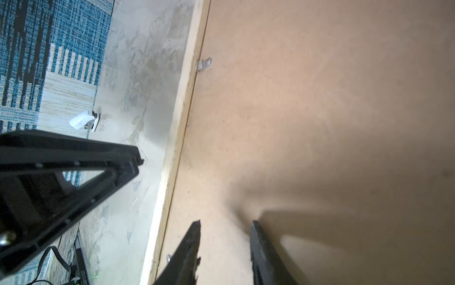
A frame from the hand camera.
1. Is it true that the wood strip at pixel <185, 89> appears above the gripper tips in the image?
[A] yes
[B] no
[A] yes
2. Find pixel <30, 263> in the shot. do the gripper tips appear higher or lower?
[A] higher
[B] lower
[A] higher
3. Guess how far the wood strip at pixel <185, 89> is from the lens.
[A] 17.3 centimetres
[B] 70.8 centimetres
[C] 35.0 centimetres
[A] 17.3 centimetres
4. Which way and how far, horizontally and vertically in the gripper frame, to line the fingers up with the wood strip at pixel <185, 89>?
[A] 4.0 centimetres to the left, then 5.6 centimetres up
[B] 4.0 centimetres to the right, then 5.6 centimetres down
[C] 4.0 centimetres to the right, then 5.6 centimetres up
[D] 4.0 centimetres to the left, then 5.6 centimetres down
[A] 4.0 centimetres to the left, then 5.6 centimetres up
